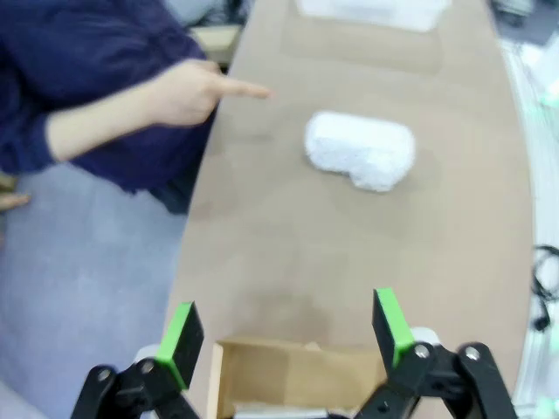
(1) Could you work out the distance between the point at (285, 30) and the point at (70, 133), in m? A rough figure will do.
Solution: 0.47 m.
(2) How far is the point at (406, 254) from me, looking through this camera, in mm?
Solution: 457 mm.
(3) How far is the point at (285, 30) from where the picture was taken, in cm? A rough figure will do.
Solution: 60 cm.
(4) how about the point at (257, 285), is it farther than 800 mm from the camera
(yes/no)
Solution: No.
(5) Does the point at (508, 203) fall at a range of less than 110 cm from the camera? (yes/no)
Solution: Yes.
